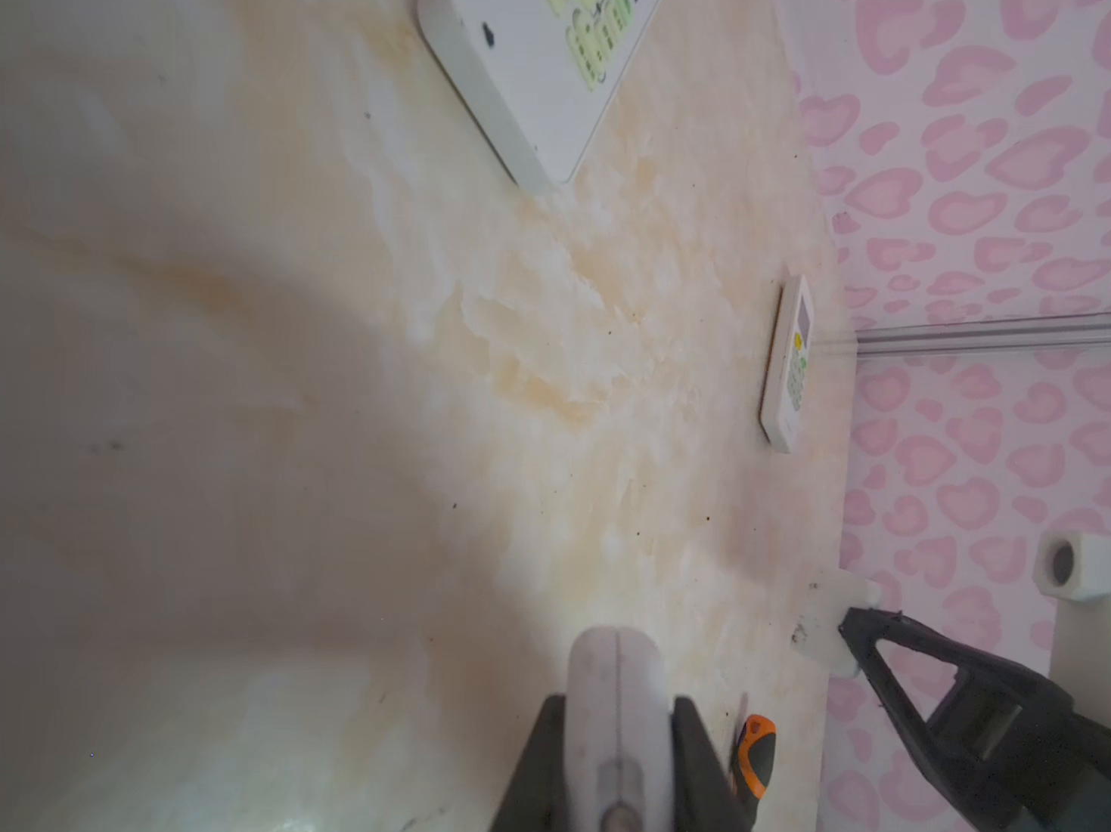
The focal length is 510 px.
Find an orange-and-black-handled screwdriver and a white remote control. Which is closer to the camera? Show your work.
Orange-and-black-handled screwdriver: pixel (753, 753), depth ≈ 34.1 cm
White remote control: pixel (794, 319), depth ≈ 39.1 cm
Comparison: 34.1 < 39.1
Closer to the camera: orange-and-black-handled screwdriver
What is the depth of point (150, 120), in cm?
8.6
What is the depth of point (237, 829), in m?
0.10
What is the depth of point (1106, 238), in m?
0.56
